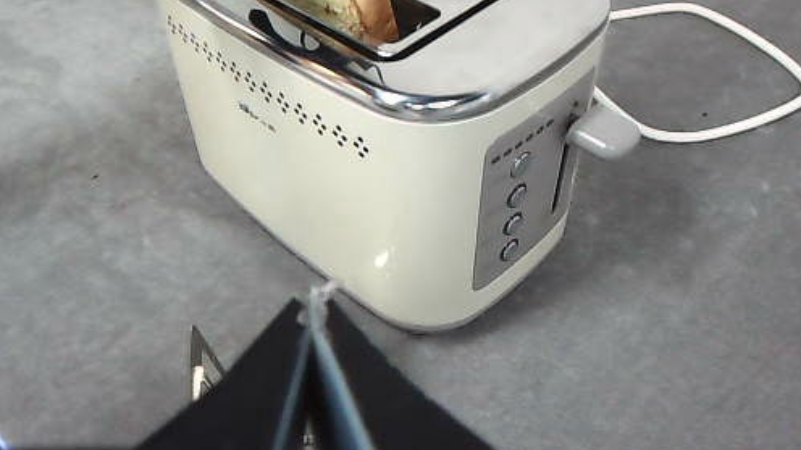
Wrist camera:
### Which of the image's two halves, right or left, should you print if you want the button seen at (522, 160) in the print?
Right.

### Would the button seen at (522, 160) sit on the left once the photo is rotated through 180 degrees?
Yes.

